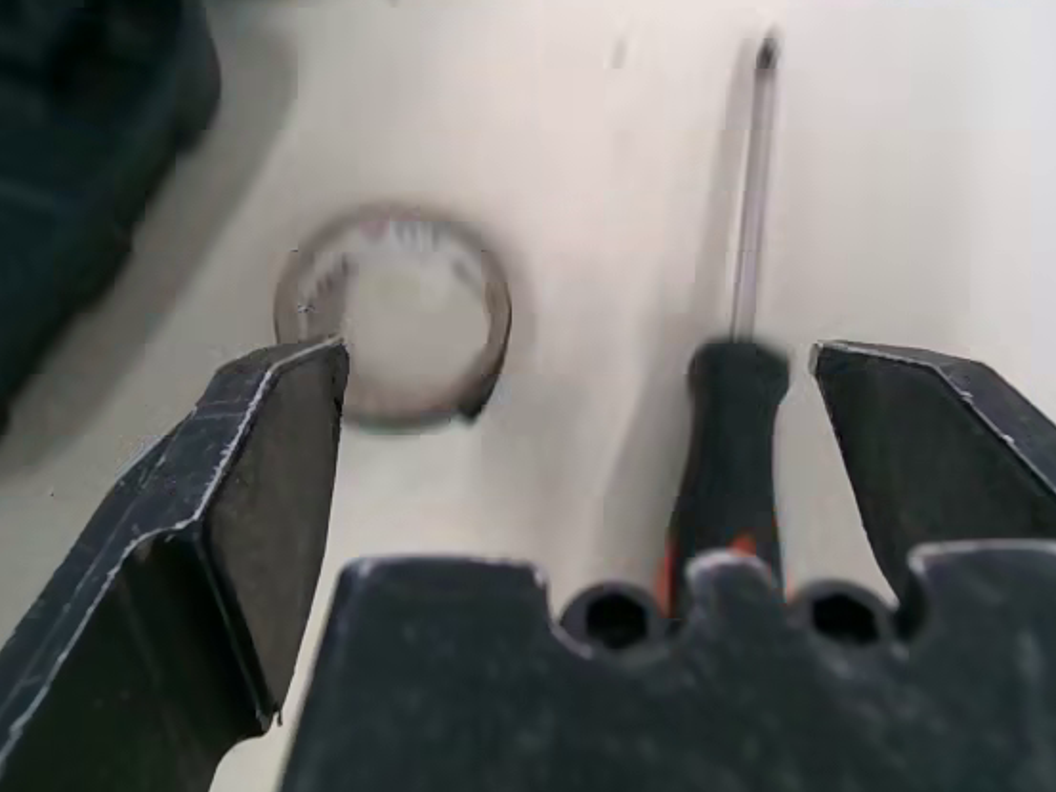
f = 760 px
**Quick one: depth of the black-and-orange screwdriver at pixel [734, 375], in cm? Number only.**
15.7

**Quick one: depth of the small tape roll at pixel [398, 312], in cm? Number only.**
16.0

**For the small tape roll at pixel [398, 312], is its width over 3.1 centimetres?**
Yep

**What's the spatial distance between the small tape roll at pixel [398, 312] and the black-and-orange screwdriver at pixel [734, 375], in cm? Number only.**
7.2

